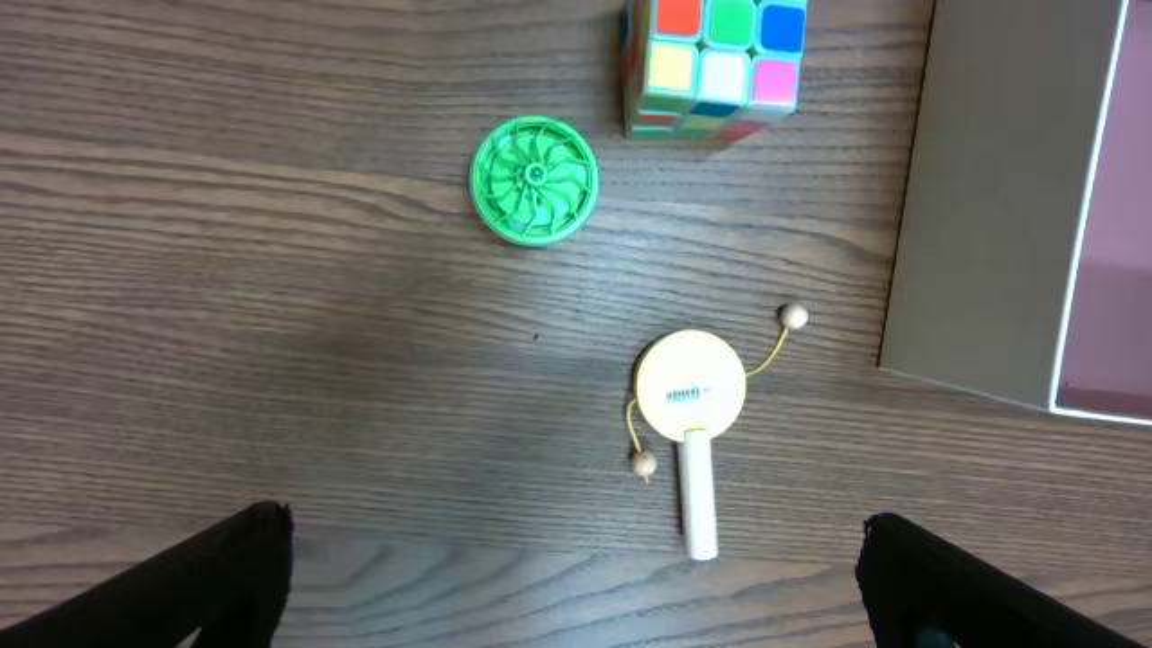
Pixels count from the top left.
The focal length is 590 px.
Someone wants to drag the colour cube near (713, 51) to the green round toy. Do they drag it right or left in the picture?
A: left B: right
=> A: left
With the gripper fingers opening to 3.8 centimeters, is the green round toy too wide to fit between them?
A: Yes B: No
=> A: Yes
Tell me if the green round toy is up or down from the colour cube near (713, 51) in this photo.
A: up B: down
=> B: down
In the image, should the white handle move up or down to reach the green round toy?
A: down B: up
=> B: up
